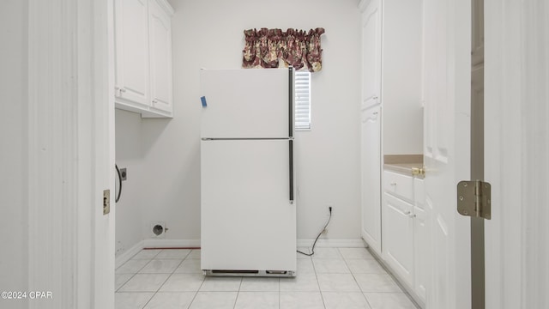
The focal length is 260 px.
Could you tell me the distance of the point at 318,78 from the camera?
2.69 metres

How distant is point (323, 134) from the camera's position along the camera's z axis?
8.89 ft

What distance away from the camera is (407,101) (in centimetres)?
212

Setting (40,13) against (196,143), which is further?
(196,143)

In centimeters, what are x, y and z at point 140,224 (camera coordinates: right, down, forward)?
(-140, 73, 267)

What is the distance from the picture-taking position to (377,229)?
220 centimetres

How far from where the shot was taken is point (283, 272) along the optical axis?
2.06 meters

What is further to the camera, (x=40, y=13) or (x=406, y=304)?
(x=406, y=304)

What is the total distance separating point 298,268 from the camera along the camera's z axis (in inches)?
88.1

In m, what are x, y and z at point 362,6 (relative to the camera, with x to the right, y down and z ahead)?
(0.88, -1.48, 2.56)

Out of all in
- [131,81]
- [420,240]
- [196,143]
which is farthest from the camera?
[196,143]

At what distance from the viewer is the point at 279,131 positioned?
6.57 ft

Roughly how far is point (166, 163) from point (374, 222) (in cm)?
214

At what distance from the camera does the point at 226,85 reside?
201 cm

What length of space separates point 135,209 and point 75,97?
241 cm

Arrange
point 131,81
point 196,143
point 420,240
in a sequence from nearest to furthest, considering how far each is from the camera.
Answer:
point 420,240 < point 131,81 < point 196,143

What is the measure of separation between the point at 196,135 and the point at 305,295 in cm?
183

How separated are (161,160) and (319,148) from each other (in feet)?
5.50

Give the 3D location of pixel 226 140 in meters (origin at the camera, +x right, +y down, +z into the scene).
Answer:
(-0.38, -0.11, 2.02)

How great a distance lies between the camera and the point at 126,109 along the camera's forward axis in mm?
2238

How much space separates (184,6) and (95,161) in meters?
2.69

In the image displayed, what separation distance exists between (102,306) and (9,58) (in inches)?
20.8
